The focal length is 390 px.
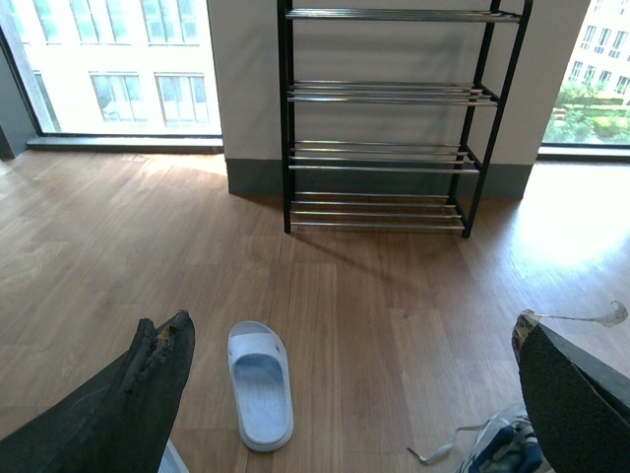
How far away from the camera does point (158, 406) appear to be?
8.2 centimetres

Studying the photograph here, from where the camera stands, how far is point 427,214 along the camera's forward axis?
112.9 cm

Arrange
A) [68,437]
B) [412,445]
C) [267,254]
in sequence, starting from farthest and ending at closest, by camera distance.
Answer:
[267,254] → [412,445] → [68,437]

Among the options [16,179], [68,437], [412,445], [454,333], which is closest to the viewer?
[68,437]

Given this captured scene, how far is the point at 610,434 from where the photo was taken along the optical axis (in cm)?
7.0

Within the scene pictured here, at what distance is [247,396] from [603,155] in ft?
4.915

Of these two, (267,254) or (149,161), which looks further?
(149,161)

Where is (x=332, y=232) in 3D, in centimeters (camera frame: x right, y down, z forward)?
(4.7, -2.7, 105.5)

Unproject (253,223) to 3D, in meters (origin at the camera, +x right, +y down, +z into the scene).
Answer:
(-0.169, -0.053, 1.090)

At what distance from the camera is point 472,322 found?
784 millimetres

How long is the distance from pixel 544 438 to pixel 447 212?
111.8cm

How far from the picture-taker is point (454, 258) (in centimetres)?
95.5

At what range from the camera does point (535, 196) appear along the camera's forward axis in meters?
1.230

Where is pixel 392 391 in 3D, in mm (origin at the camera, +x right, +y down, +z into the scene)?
(131, 252, 661)

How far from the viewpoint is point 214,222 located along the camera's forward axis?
1097 millimetres

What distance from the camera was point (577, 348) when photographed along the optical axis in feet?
0.271

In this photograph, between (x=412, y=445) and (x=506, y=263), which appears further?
(x=506, y=263)

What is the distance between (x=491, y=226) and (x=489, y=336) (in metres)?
0.427

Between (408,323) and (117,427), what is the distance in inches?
29.81

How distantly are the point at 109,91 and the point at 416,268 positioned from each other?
1.454m

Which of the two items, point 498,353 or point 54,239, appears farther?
point 54,239

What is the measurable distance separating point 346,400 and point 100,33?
1.613m

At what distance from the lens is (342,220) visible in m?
1.107
